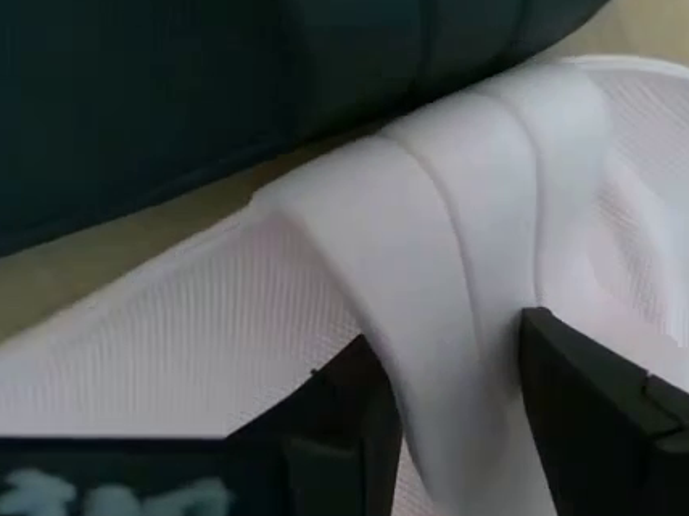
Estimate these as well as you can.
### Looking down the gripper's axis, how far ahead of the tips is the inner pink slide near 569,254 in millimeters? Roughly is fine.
approximately 15 millimeters

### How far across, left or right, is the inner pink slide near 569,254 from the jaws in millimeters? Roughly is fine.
right: 26 millimeters

